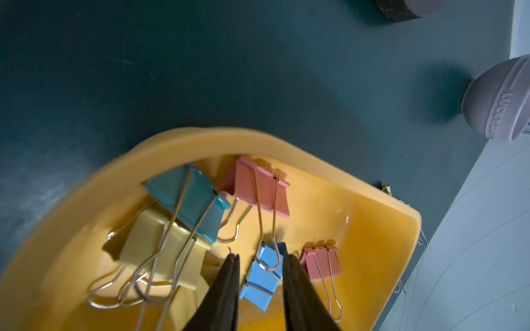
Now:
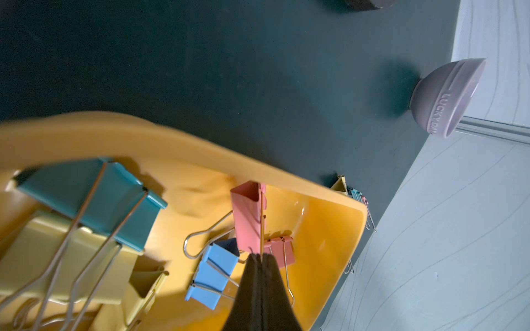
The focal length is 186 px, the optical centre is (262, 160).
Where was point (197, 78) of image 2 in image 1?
[257, 97]
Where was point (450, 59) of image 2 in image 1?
[509, 56]
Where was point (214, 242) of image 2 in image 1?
[266, 245]
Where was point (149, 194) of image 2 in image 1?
[218, 196]
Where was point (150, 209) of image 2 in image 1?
[218, 209]
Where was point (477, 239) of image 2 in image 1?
out of view
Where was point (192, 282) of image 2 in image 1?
[245, 282]
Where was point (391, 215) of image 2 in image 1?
[446, 233]
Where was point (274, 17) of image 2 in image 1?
[320, 39]
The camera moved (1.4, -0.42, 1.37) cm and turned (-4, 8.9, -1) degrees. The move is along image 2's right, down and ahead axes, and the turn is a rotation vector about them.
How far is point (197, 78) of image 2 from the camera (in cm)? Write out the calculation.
Same point in image 1: (257, 97)
Lens distortion: small
Without the rotation = (257, 97) rotated by (4, -8.9, 1) degrees = (228, 81)
Shift in x = 228 − 197 = 31 px
Pixels from centre = 228 − 262 = -34 px
Depth = (focal length × move right − pixels from centre × move ahead) ÷ shift = (186 × 1.4 − (-34) × 1.37) ÷ 31 = (260.4 − (-46.58)) ÷ 31 = 306.98 ÷ 31 = 9.9 cm
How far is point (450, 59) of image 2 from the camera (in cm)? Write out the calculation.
Same point in image 1: (509, 56)
Lens distortion: small, but non-square pixels can throw off triangulation
Depth by eye ≈ 37.6 cm
